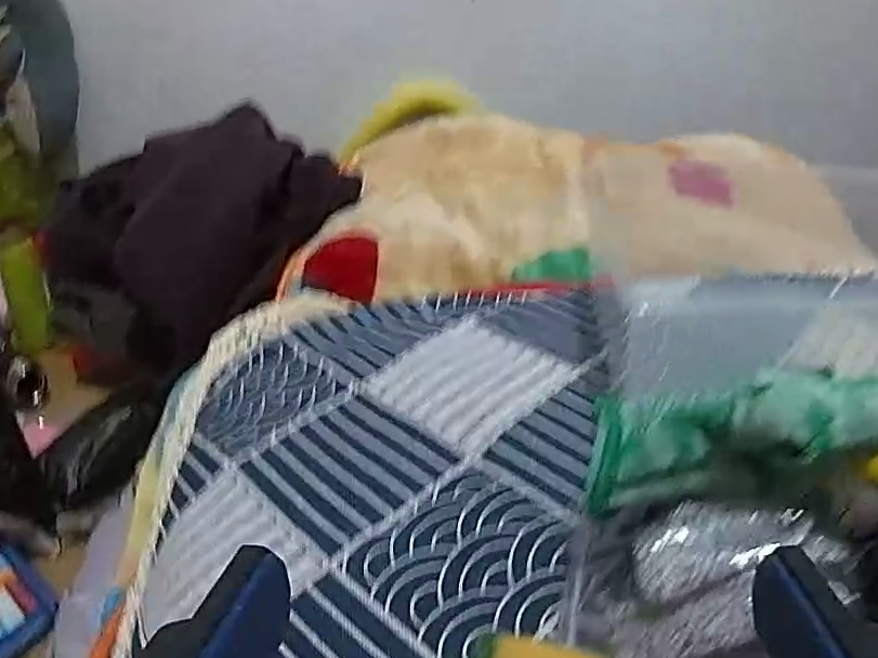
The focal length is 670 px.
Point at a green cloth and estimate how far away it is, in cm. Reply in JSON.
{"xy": [758, 442], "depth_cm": 18.2}
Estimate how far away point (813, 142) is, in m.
1.631
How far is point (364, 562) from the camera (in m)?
0.223
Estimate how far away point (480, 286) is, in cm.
65.7
